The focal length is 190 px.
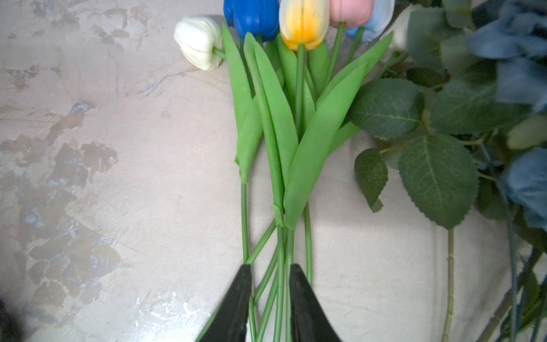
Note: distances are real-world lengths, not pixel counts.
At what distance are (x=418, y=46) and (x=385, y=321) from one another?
18.9 centimetres

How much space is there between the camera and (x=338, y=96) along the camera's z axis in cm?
12.3

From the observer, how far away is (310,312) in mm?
65

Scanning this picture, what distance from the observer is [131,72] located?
0.612ft

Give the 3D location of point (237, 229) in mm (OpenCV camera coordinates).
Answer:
(-28, 48, 161)

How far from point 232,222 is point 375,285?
122 mm

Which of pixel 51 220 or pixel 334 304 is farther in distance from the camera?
pixel 51 220

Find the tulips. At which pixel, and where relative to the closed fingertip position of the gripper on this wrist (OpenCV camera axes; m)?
(299,133), offset (0.021, -0.073, 0.040)

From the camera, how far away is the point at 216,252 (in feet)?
0.524

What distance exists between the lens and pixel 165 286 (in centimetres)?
15.8

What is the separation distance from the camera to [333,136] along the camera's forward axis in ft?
0.419

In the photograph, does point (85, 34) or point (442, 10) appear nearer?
point (442, 10)

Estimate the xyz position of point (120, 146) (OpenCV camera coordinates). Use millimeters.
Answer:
(-137, -19, 177)

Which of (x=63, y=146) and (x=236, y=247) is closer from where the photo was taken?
(x=236, y=247)

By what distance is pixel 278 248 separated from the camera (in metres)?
0.143

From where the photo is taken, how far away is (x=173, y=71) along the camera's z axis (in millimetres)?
184

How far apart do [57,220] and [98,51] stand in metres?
0.155
